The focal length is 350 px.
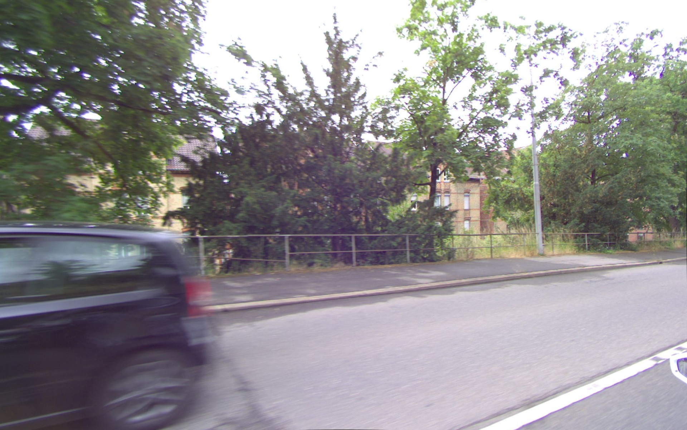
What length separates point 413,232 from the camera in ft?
37.3

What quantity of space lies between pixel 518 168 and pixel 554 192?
4.41 m

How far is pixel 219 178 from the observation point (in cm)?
953

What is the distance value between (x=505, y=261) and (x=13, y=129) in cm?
1525

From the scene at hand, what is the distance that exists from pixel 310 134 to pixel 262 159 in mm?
1821

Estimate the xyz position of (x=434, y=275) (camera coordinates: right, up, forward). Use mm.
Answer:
(2252, -1407, 8960)

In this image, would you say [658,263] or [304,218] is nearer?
[304,218]

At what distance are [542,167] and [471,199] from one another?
89.7ft

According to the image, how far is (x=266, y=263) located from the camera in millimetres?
3113

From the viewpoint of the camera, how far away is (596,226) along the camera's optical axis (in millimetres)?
17007

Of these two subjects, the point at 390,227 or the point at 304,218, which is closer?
the point at 304,218

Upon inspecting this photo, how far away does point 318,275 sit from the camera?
8427mm

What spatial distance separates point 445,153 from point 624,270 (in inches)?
262

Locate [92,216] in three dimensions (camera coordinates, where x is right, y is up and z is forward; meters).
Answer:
(-4.99, 0.03, 6.95)

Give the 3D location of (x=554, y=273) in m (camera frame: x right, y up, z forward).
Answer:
(6.17, -1.59, 10.43)

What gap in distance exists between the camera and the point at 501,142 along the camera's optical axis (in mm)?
12417

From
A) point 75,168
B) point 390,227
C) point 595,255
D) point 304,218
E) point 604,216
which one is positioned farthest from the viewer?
point 604,216

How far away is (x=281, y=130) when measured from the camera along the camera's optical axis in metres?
8.90

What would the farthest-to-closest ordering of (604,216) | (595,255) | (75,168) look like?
(604,216) > (595,255) > (75,168)

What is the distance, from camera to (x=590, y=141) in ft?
58.0

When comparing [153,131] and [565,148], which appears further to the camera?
[565,148]

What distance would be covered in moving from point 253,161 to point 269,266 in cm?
837

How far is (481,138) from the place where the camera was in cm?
1443
